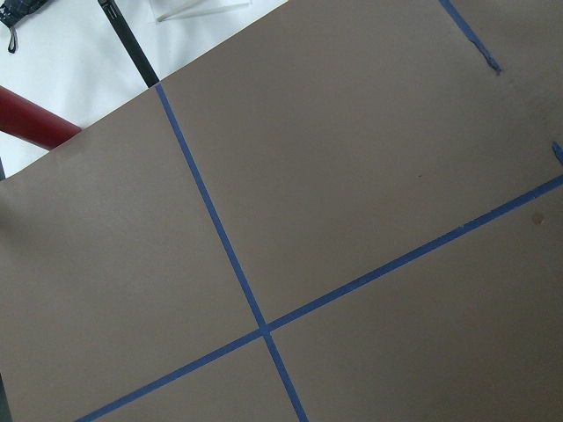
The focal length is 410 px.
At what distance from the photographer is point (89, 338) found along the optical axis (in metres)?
0.579

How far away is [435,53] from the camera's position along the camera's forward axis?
1.719 ft

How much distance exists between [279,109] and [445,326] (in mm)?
347

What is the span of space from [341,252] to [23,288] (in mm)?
488

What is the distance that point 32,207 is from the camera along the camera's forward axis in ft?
2.130

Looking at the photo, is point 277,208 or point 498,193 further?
point 277,208

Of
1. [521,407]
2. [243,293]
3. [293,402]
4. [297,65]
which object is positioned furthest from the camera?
[297,65]

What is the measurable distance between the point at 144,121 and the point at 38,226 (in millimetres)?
236

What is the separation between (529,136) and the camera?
476 mm

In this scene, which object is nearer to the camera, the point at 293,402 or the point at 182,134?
the point at 293,402

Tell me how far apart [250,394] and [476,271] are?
12.08 inches

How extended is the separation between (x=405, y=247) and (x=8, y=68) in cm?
89.5

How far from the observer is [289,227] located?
53.2 centimetres

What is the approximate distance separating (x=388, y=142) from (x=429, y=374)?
0.279m

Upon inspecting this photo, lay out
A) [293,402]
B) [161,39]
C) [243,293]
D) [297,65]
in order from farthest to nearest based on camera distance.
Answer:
[161,39] → [297,65] → [243,293] → [293,402]

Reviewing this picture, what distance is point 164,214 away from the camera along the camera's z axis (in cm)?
58.4

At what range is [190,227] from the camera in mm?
570

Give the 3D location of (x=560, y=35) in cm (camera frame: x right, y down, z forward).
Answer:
(33.5, -21.4, 48.7)

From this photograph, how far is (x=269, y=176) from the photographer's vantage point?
553 mm

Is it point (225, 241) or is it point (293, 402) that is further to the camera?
point (225, 241)

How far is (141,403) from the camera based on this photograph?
1.773 ft

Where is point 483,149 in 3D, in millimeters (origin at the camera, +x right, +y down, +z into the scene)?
(240, -77, 487)

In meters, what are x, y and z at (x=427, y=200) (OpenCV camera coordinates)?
(0.176, -0.015, 0.493)
